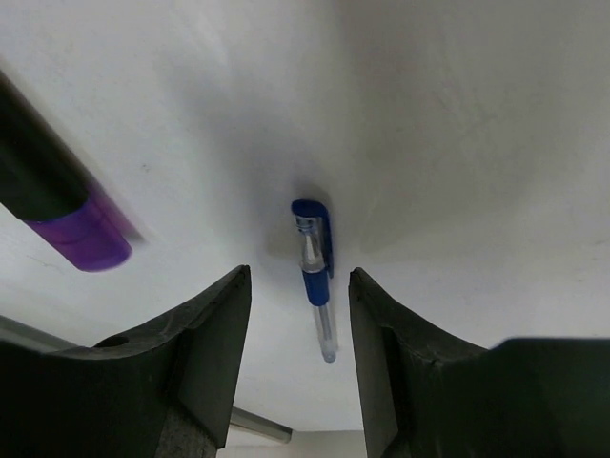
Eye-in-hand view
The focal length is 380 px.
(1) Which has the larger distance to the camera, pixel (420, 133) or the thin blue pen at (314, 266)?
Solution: The thin blue pen at (314, 266)
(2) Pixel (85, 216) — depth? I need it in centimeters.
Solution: 13 centimeters
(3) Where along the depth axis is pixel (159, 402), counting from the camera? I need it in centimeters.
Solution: 6 centimeters
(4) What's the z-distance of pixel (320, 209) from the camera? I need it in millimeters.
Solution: 131 millimeters
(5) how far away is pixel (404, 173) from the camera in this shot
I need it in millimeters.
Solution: 117 millimeters
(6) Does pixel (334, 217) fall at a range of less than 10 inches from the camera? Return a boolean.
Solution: True
